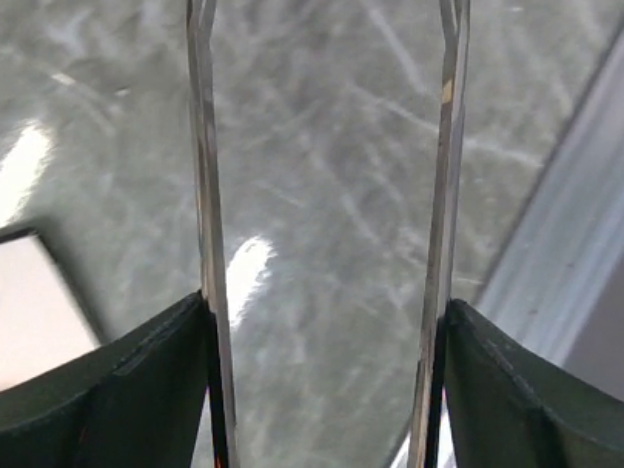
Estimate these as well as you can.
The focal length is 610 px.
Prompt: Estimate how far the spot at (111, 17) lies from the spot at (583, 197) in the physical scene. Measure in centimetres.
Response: About 32.5 cm.

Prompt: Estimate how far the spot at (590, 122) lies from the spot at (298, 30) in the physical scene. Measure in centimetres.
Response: About 21.5 cm.

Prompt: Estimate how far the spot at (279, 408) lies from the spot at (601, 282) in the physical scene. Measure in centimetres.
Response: About 25.3 cm.

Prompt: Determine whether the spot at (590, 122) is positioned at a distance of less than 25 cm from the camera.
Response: No.

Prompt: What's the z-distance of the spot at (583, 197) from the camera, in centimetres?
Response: About 41.8 cm.

